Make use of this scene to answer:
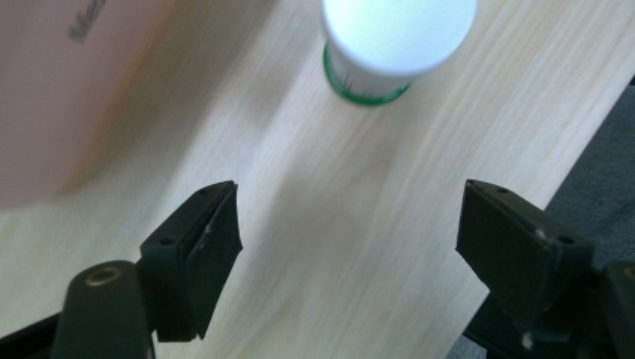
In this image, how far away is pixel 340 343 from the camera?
0.485 ft

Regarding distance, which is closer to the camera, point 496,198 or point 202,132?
point 496,198

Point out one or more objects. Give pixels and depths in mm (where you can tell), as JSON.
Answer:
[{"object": "jar", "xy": [393, 45]}, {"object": "box wall", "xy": [60, 90], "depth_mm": 109}]

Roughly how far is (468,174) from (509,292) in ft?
0.242

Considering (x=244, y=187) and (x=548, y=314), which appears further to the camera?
(x=244, y=187)

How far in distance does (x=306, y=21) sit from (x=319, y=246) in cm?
9.7

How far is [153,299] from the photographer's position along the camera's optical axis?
2.64 inches

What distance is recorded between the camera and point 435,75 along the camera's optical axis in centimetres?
13.9

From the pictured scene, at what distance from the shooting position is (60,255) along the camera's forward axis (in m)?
0.145

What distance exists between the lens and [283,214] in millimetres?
144

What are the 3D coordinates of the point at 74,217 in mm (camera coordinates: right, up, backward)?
(-109, -17, -144)

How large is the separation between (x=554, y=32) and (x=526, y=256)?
11.7cm

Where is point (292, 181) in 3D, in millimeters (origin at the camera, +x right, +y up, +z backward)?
(-11, -1, -143)

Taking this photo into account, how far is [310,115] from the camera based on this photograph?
0.462 ft

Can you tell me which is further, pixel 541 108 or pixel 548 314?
pixel 541 108

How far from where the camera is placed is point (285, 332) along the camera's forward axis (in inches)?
5.80

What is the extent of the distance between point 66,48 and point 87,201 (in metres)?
0.070

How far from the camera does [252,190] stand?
0.143 metres
